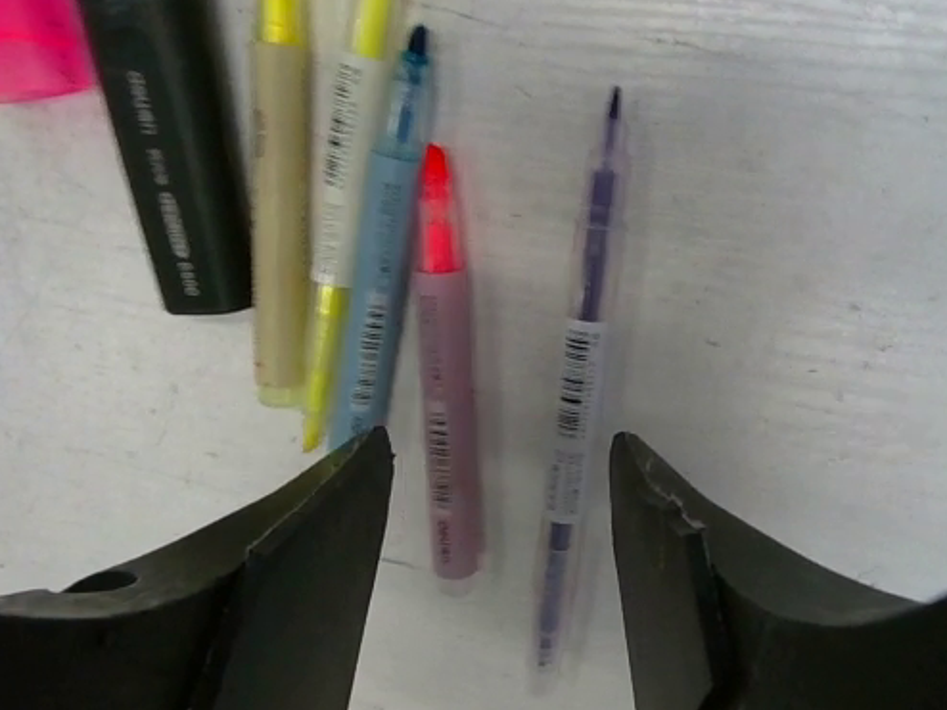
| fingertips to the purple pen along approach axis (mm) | 14 |
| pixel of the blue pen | (386, 242) |
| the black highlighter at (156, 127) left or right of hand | left |
